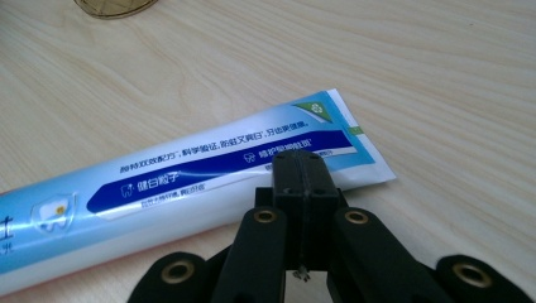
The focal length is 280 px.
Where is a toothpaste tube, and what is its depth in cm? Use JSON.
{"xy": [172, 191], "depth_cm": 10.7}
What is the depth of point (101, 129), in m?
0.157
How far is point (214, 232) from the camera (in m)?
0.123
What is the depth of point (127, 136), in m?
0.153
